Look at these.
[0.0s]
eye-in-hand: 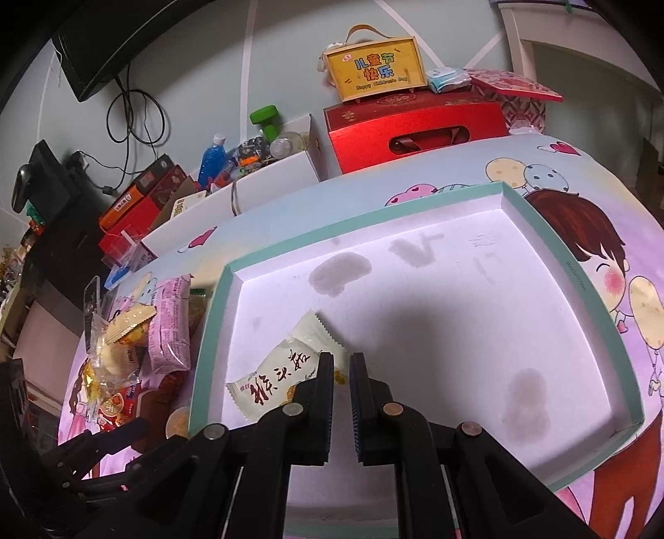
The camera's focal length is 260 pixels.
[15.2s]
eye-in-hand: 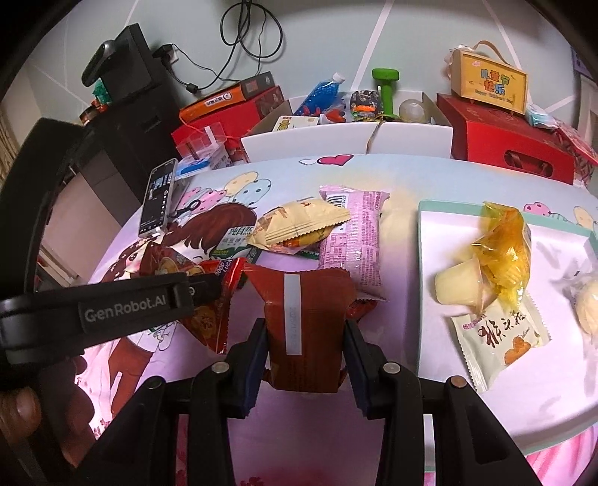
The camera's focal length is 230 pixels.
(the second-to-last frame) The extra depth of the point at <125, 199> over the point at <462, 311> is 306 mm.
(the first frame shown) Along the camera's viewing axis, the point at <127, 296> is 379 mm out.
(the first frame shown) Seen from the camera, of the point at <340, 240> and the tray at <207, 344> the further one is the point at <340, 240>.
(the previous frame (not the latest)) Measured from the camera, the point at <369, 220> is 221 mm away.
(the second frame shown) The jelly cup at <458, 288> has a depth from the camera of 143 mm.
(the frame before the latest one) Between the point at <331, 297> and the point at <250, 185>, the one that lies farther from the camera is the point at <250, 185>.
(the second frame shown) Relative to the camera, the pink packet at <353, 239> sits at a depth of 170 mm.
